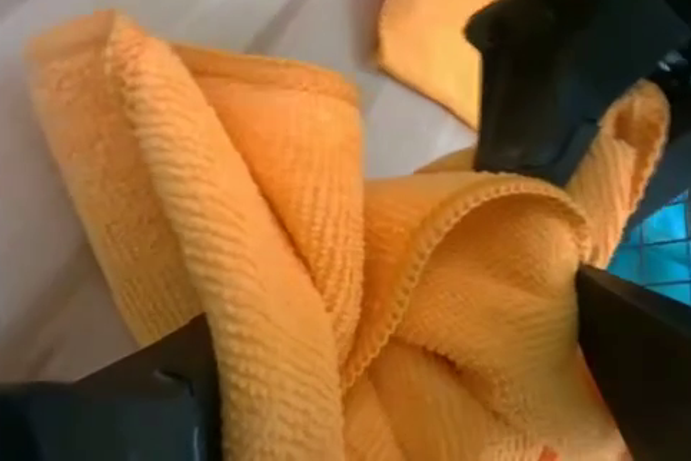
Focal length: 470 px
[request] need to line the fingers up with the blue towel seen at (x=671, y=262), which way, left or right?
1: right 2: left
[reply] 1
[request] How far in front of the end effector tip, along its axis, is the blue towel?
1: 1429 mm 2: 359 mm 3: 717 mm 4: 180 mm
[reply] 4
[request] The orange cloth seen at (x=382, y=289) — left of the gripper or not?
1: No 2: Yes
[reply] 2
